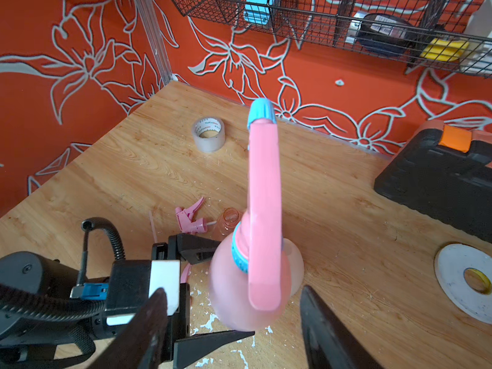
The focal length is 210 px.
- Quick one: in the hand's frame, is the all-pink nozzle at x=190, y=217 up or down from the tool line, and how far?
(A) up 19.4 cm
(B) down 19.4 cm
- (B)
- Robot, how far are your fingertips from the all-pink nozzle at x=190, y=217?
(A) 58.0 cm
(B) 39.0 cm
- (B)
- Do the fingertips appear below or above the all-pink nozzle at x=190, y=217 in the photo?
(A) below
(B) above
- (A)
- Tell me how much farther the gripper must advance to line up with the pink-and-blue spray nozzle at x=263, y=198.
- 1.6 cm.
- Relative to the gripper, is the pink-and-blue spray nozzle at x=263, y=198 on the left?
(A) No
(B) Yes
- (A)
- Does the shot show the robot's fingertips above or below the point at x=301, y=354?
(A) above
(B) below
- (A)
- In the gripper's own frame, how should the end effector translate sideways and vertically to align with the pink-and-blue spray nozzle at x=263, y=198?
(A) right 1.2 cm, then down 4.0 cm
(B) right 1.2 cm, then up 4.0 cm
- (B)
